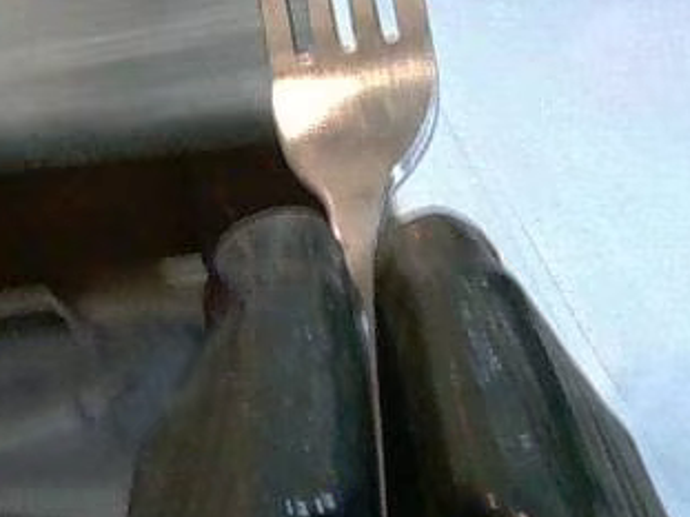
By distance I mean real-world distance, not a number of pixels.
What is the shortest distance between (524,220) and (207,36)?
0.212 meters

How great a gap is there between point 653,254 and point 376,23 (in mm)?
172

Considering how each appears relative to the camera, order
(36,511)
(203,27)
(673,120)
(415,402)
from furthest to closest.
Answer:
(36,511) → (203,27) → (673,120) → (415,402)

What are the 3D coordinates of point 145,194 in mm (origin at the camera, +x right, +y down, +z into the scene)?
(-84, -27, 370)

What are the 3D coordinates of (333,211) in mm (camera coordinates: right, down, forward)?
(-1, -6, 108)

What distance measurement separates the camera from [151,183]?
14.44 inches

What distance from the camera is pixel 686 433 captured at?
8.09 inches

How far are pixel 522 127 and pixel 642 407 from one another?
0.512ft

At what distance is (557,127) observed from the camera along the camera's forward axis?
1.126 feet

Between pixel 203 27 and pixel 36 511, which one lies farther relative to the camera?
pixel 36 511

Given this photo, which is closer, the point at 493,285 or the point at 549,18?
the point at 493,285

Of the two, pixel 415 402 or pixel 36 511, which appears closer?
pixel 415 402

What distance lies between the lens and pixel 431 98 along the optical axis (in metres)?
0.115

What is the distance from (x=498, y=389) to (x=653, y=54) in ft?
1.231

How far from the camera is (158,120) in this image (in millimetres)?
354

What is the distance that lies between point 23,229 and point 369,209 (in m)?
0.302

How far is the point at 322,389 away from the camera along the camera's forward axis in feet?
0.217

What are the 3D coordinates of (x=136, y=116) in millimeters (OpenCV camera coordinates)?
(-84, -57, 354)

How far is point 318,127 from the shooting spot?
115 millimetres

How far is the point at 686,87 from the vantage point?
373mm

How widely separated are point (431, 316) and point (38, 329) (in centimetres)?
93.9

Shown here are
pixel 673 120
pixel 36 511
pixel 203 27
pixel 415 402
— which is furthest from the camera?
pixel 36 511

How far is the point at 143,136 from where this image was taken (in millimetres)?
352
